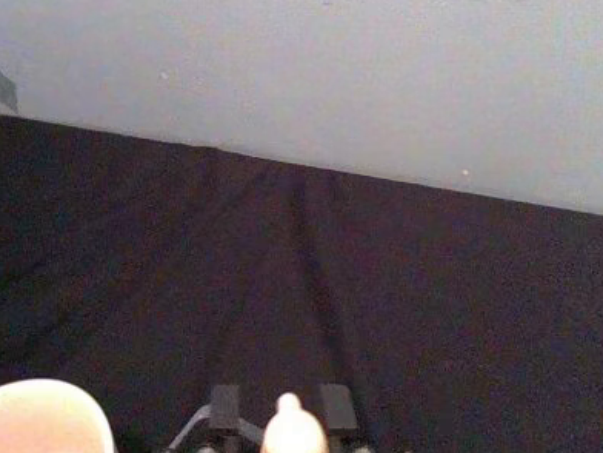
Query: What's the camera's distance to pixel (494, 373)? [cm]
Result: 32.7 cm
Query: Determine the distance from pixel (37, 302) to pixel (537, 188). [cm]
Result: 38.1 cm
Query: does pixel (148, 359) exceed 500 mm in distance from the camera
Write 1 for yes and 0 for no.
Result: 0
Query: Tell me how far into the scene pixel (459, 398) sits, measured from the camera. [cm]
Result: 32.1 cm
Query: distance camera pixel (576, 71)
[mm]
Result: 353 mm
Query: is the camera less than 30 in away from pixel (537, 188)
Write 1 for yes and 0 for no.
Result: 1
